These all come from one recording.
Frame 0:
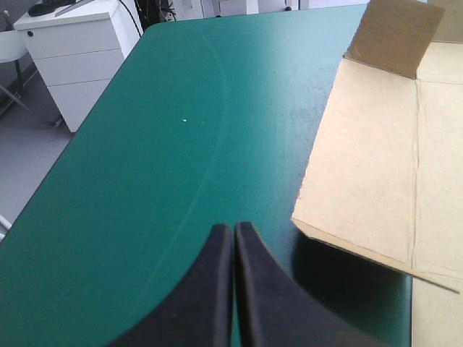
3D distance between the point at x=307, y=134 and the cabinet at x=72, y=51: 144.9 centimetres
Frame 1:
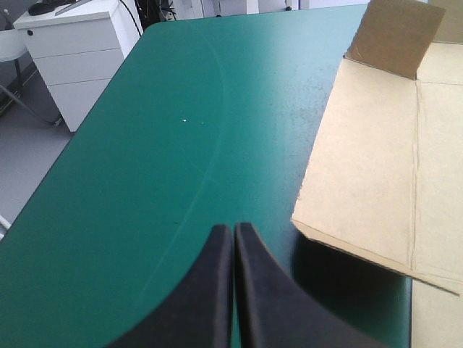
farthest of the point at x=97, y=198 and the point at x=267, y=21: the point at x=267, y=21
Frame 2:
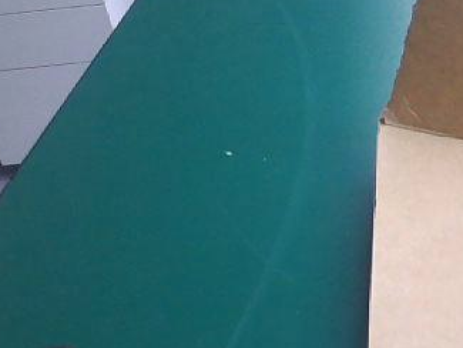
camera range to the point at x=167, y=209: 44.3 centimetres
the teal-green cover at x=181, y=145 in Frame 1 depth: 43.1 centimetres
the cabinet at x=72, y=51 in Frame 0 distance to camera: 156.6 centimetres
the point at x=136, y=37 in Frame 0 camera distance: 177.8 centimetres
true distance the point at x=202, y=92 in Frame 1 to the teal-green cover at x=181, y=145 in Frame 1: 11.7 centimetres
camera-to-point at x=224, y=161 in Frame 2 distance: 47.0 centimetres
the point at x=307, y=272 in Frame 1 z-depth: 29.0 centimetres
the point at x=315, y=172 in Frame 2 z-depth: 44.3 centimetres
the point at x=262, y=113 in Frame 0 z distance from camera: 45.6 centimetres
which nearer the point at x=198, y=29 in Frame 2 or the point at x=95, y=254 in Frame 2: the point at x=95, y=254 in Frame 2
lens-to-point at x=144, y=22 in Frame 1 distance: 215.2 centimetres
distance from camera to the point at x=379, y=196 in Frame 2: 41.0 centimetres
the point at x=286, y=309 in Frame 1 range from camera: 7.0 centimetres
